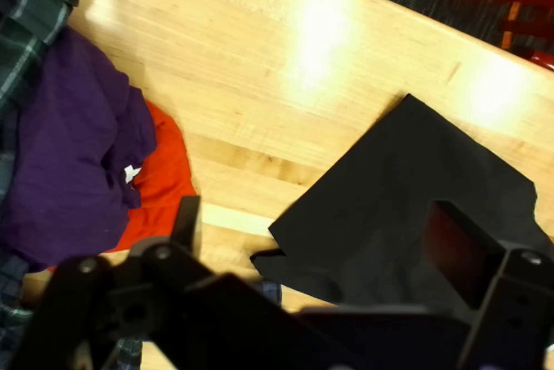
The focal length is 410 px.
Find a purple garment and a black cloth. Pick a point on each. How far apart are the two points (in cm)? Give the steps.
Purple garment: pixel (87, 133), depth: about 31.0 cm
Black cloth: pixel (350, 259), depth: about 49.1 cm
Difference in the image plane: about 28.1 cm
Depth difference = 49.1 - 31.0 = 18.1 cm
Distance = sqrt(difference in the image plane^2 + depth difference^2) = sqrt(28.1^2 + 18.1^2) = 33.4 cm
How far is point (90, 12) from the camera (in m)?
0.351
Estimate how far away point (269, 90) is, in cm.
40.8
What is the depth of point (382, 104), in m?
0.433
